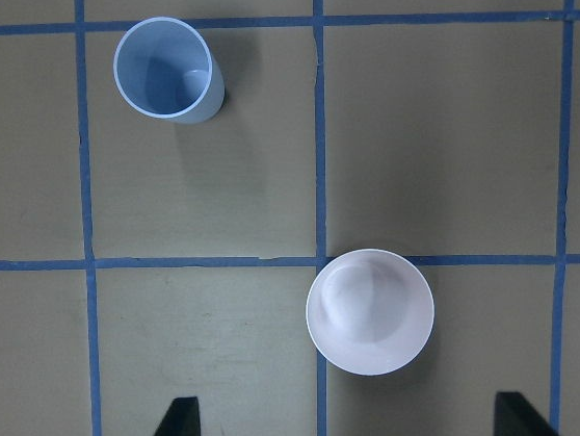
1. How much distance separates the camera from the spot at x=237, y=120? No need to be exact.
20 inches
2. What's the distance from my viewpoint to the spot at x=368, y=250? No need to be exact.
18 inches
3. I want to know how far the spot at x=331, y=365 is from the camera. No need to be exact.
20 inches
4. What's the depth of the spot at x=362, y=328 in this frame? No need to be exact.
19 inches
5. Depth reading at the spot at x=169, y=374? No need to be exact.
20 inches
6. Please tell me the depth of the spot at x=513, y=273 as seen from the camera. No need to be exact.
19 inches
